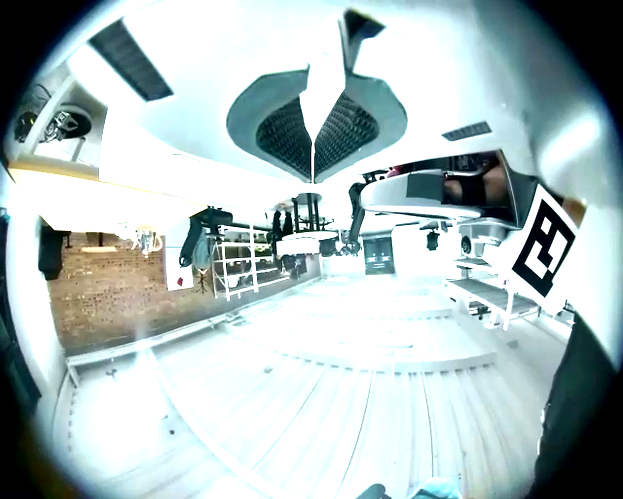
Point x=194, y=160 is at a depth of 32 centimetres.
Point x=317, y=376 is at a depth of 180 centimetres.
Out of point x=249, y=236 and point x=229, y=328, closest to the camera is point x=229, y=328.
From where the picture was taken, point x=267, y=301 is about 494 centimetres away.
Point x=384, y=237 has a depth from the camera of 651 centimetres.
